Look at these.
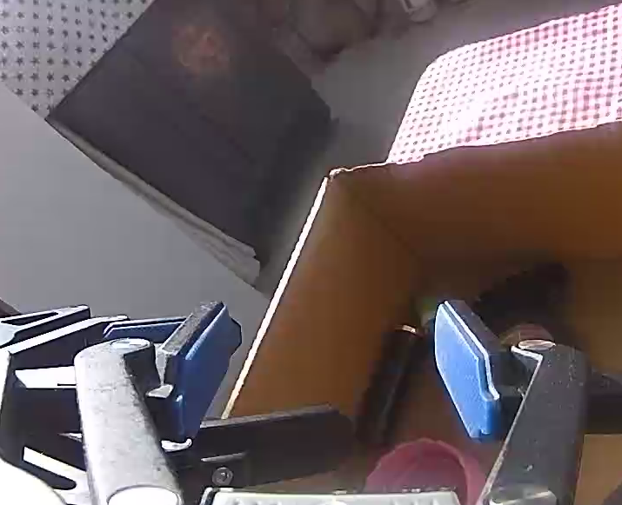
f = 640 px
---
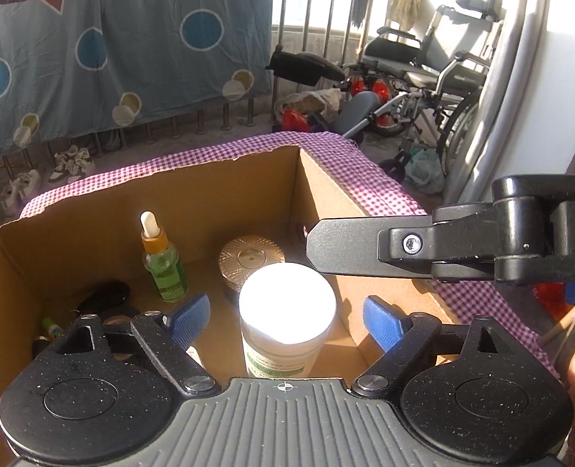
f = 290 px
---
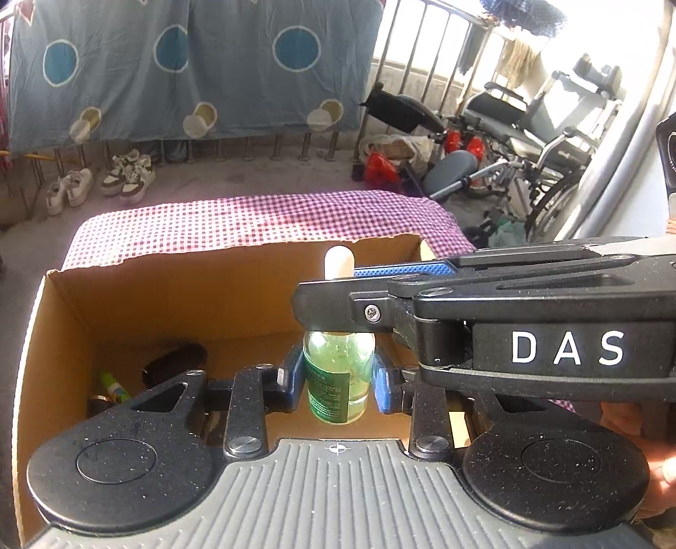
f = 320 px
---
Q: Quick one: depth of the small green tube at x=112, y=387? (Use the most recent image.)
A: 7.6 inches from the camera.
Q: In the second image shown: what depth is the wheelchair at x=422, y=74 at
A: Looks like 37.5 inches.
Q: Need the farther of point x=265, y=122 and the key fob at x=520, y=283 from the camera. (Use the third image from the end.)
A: Point x=265, y=122 is more distant.
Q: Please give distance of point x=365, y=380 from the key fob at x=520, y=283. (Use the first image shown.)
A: approx 4.3 inches
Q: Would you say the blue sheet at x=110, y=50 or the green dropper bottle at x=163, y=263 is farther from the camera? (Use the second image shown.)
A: The blue sheet is farther.
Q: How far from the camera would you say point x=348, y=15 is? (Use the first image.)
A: 64.2 inches or so.
